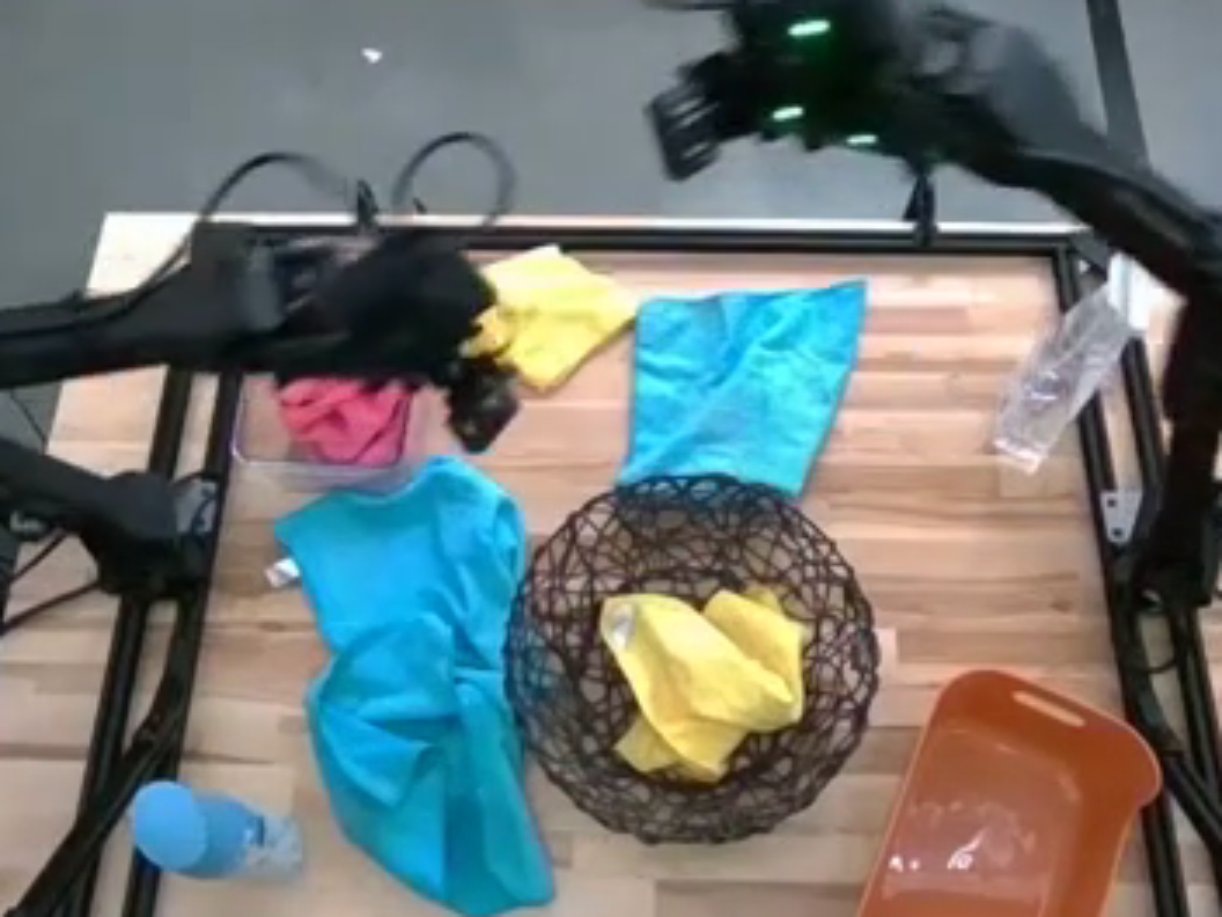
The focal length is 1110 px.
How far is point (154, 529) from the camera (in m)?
0.91
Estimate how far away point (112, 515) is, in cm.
88.3
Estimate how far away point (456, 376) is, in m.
0.83
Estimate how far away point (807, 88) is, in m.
0.68
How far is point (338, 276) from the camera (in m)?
0.72
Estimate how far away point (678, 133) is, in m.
0.69
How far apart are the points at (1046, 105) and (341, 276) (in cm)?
43.8
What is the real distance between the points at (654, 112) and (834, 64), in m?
0.12
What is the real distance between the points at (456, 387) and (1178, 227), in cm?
49.3
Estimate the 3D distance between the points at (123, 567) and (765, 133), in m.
0.62
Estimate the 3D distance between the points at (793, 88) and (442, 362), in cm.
32.5
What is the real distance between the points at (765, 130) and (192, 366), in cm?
39.9
